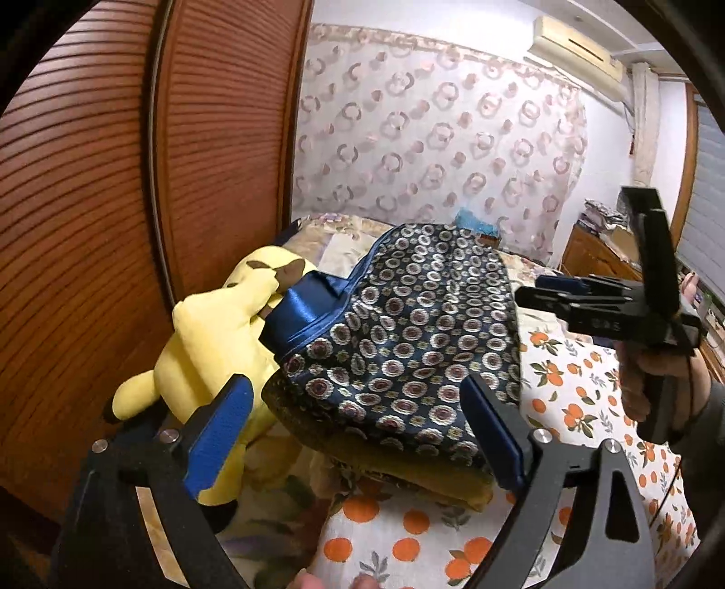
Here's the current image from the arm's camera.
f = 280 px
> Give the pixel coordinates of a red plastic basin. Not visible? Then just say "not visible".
not visible
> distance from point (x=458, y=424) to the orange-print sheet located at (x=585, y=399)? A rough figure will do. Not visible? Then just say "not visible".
253 mm
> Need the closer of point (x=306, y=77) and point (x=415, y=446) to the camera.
point (x=415, y=446)
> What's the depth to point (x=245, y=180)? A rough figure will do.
767 mm
